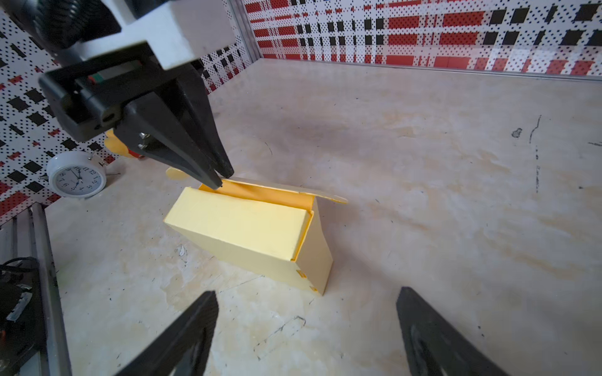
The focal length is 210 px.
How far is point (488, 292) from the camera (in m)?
0.196
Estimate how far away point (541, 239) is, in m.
0.211
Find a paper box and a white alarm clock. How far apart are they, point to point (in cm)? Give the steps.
Paper box: at (254, 222), depth ~ 17.7 cm
White alarm clock: at (74, 169), depth ~ 42.4 cm
Gap in the image plane ~ 42.6 cm
Depth gap = 42.4 - 17.7 = 24.7 cm
Straight-line distance = sqrt(gap in the image plane**2 + depth gap**2) = sqrt(42.6**2 + 24.7**2) = 49.2 cm
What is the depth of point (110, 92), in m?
0.126
